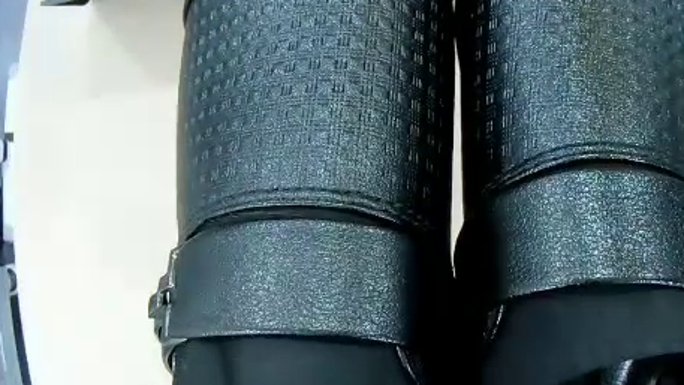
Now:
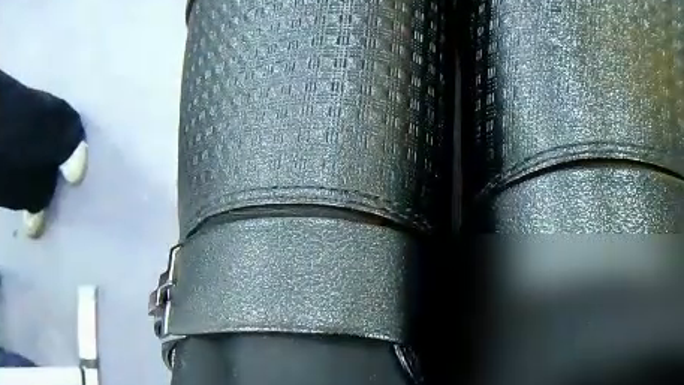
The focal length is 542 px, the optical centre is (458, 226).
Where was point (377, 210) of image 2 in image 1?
moved
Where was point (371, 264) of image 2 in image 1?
moved
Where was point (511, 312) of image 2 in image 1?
moved
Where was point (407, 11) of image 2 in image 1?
moved
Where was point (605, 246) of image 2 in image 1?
moved
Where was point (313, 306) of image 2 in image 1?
moved
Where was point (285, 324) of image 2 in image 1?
moved
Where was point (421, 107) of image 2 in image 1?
moved
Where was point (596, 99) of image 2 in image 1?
moved
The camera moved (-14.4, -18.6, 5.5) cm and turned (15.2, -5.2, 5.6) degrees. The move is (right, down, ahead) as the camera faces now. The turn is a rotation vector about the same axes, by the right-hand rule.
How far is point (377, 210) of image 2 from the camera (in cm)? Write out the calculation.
Same point in image 1: it moved, so can't triangulate
Estimated depth: about 10.7 cm
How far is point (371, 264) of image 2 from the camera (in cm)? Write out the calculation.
Same point in image 1: it moved, so can't triangulate
Estimated depth: about 10.3 cm
